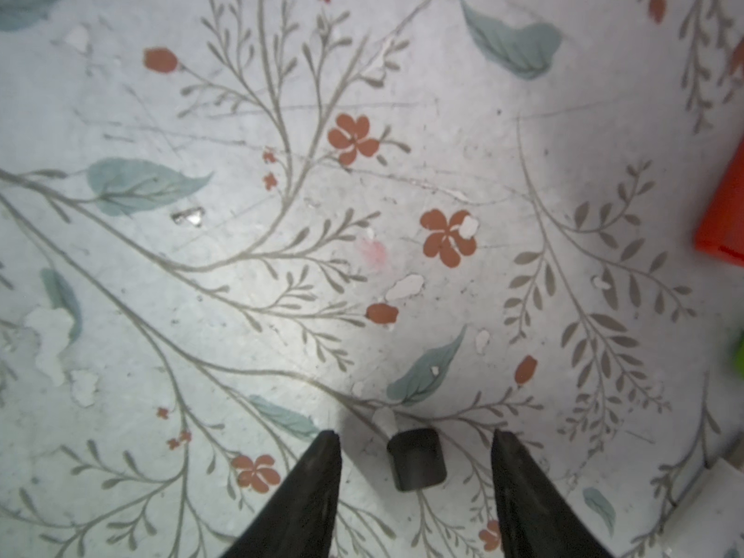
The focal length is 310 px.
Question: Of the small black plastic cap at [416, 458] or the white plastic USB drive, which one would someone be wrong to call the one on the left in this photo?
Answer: the white plastic USB drive

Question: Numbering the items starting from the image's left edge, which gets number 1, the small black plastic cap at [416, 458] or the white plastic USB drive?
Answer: the small black plastic cap

